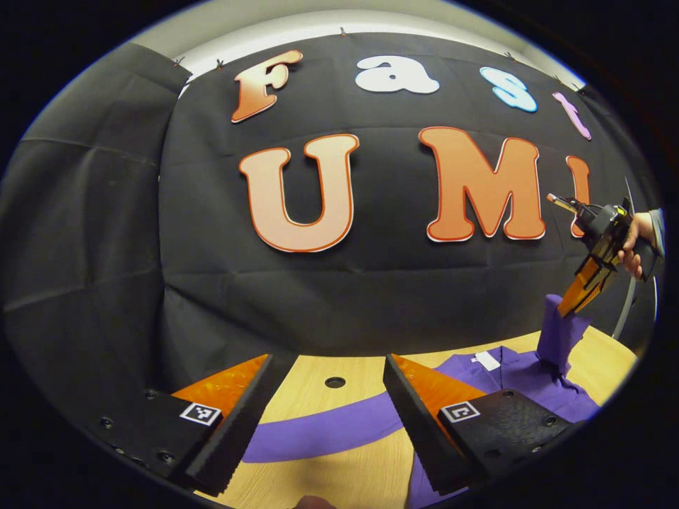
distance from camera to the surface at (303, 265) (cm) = 61
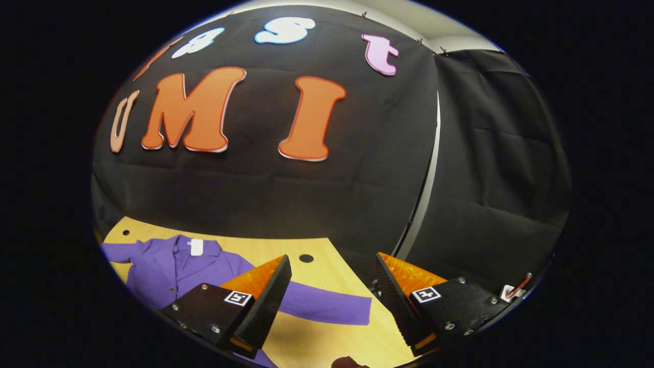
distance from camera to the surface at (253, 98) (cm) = 36
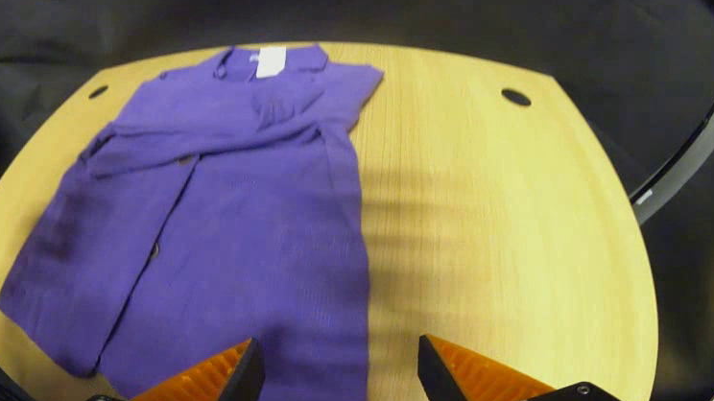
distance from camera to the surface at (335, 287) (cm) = 22
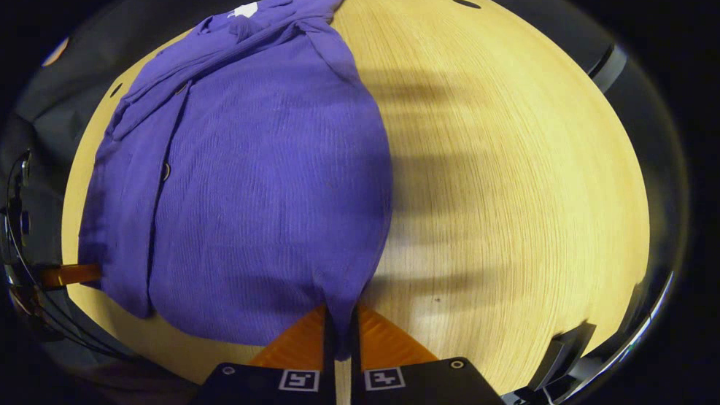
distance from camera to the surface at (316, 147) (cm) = 14
